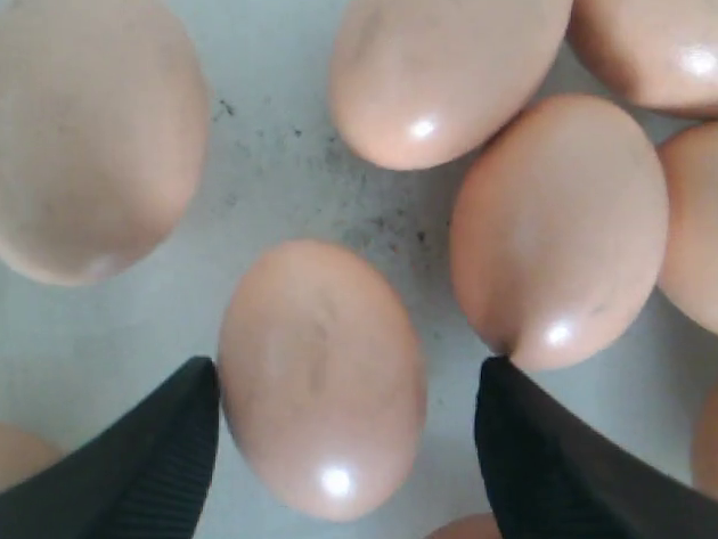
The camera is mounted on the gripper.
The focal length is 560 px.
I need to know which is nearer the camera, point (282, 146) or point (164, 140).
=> Point (164, 140).
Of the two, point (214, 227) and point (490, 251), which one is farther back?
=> Point (214, 227).
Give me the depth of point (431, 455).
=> Approx. 152 millimetres.
